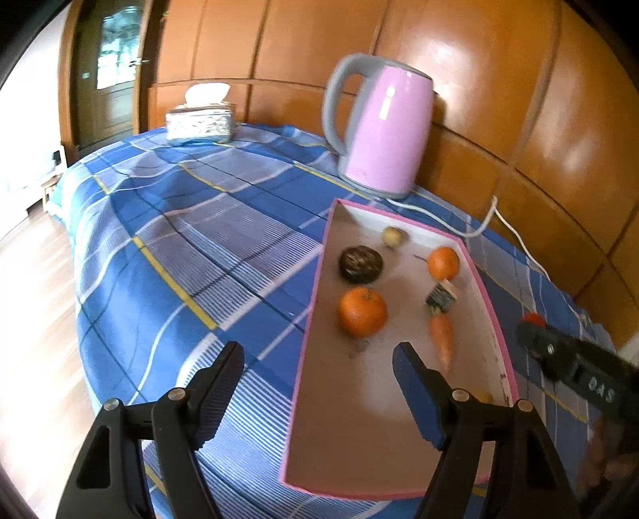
hey which is further back, point x=471, y=173 or point x=185, y=270

point x=471, y=173

Could you estimate how far point x=503, y=310 is from the camera?

about 27 cm

Please tell me the depth of point x=246, y=464 as seen from the camera.

about 12 cm

which of point x=370, y=384 and point x=216, y=281 does the camera see from farther away

point x=216, y=281

